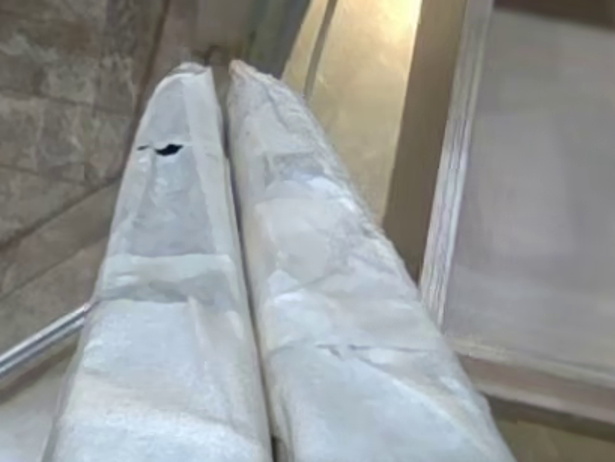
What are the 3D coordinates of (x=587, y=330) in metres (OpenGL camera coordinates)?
(0.154, -0.054, -0.616)

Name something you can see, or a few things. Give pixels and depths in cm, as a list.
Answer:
- drawer (614, 224): 62.7 cm

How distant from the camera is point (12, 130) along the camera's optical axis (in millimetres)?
715

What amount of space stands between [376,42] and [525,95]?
20.4 cm

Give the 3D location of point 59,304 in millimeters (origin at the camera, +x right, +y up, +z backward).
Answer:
(-179, -52, -701)

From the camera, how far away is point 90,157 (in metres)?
0.73

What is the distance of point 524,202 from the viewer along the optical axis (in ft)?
2.02

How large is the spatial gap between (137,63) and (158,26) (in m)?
0.04

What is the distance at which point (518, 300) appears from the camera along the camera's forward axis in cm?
60.8

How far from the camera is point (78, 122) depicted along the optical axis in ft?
2.39

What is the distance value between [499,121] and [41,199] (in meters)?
0.32

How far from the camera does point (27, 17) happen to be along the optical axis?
731 millimetres

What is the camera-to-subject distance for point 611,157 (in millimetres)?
632

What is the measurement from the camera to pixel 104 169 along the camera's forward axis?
72.7 cm
